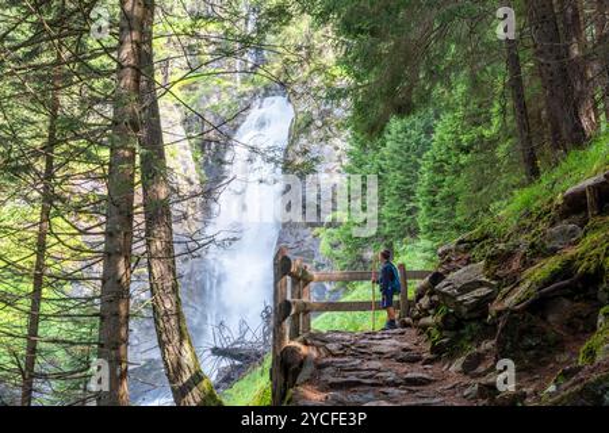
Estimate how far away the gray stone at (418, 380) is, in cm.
581.2
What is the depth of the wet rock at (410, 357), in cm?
683.6
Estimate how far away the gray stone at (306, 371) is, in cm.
613.1
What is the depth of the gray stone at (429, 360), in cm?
655.5
